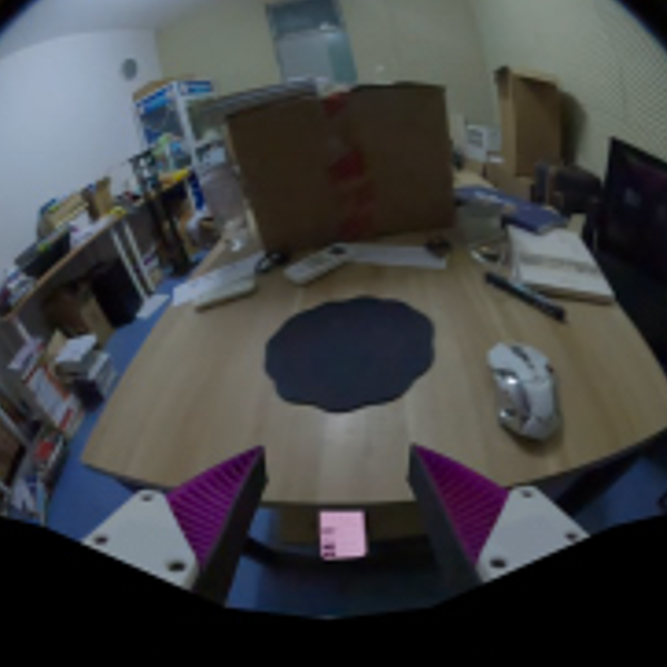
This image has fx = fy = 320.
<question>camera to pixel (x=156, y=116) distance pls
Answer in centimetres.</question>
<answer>That's 245.4 centimetres.</answer>
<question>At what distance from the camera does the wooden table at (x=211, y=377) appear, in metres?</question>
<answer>I'd say 0.406 metres.</answer>
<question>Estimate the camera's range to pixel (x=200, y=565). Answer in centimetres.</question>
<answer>Pixel (x=200, y=565) sits about 6.5 centimetres away.</answer>
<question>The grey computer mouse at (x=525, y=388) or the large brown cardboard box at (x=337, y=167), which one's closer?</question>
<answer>The grey computer mouse.</answer>
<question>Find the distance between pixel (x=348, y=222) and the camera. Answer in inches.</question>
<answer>24.3 inches from the camera.</answer>
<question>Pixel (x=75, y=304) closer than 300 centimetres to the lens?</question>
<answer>Yes.</answer>
